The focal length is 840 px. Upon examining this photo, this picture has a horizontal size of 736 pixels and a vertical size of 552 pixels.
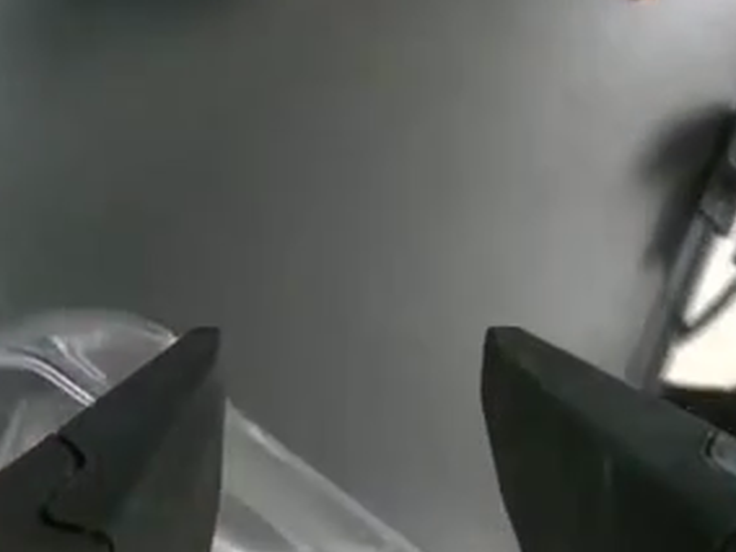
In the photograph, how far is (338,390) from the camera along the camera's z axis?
0.306m

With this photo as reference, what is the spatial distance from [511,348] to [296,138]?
20.7 cm

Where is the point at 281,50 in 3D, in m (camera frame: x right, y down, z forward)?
(-0.031, -0.080, 0.292)

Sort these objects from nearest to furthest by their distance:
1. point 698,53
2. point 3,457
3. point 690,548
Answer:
point 690,548 < point 3,457 < point 698,53

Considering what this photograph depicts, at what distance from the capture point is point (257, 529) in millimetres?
289

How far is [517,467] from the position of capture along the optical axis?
0.098m

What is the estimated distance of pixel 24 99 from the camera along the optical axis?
0.801ft

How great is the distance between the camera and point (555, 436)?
8.8 centimetres

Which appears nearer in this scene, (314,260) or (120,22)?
(120,22)

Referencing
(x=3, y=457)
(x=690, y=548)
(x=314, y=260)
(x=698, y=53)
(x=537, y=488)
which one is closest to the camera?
(x=690, y=548)

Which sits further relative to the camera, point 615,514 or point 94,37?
point 94,37

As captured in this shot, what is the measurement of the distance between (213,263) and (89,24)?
0.286 feet

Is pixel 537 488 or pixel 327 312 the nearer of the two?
pixel 537 488

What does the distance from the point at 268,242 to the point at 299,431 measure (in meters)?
0.067

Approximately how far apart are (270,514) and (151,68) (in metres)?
0.156

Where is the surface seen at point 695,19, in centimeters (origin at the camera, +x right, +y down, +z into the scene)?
(15.6, -12.4, 41.3)

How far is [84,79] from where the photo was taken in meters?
0.254

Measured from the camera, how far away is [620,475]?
7.6 cm

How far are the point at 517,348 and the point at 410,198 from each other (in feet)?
0.740

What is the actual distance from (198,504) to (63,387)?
0.604ft

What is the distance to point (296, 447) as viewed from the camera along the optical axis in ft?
0.974

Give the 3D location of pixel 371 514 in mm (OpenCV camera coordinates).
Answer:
(0, 87, 314)

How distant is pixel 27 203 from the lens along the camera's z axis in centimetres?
24.5
